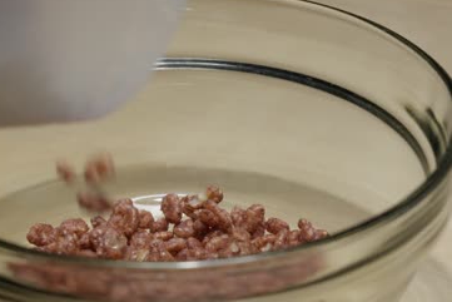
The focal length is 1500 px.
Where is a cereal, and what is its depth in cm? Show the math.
Position in the image: (174, 232)
Edge pixels: (26, 234), (327, 232)
Apparent size = sqrt((327 - 26)^2 + (234 - 232)^2) = 301 px
Actual size ≈ 10.0 cm
Distance = focal length * actual size / apparent size = 1500 * 10.0 / 301 = 49.8 cm
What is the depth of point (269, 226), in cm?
50.7
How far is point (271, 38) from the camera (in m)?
0.527
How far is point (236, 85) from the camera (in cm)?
53.3
